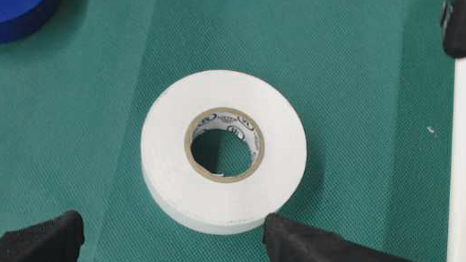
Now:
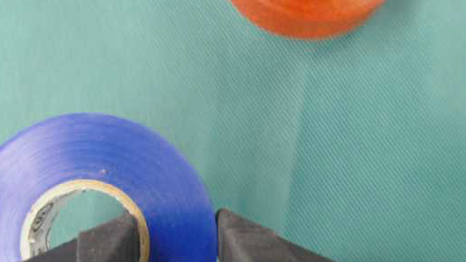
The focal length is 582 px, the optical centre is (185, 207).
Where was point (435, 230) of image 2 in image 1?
[261, 50]
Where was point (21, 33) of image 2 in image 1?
out of view
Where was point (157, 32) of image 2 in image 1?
out of view
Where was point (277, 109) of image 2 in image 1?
out of view
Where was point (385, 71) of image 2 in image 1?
out of view
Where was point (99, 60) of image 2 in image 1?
out of view
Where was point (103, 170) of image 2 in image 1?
out of view
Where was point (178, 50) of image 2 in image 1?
out of view
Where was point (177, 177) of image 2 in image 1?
out of view
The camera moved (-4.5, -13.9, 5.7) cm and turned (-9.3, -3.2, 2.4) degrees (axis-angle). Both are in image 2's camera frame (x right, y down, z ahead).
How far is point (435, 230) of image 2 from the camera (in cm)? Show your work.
Same point in image 1: (261, 50)
Lens distortion: small
Corrected for the turn = (261, 50) rotated by (9.3, 3.2, -2.4) degrees = (291, -63)
Disparity in y = -63 − 230 = -293 px
Pixels from centre = -63 − 207 = -270 px
Depth = (focal length × move down − pixels from centre × move ahead) ÷ disparity = (582 × (-13.9) − (-270) × 5.7) ÷ (-293) = (-8089.8 − (-1539)) ÷ (-293) = -6550.8 ÷ (-293) = 22.4 cm
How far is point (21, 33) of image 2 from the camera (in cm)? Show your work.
Same point in image 1: out of view, so can't triangulate
Depth ≈ 23.1 cm
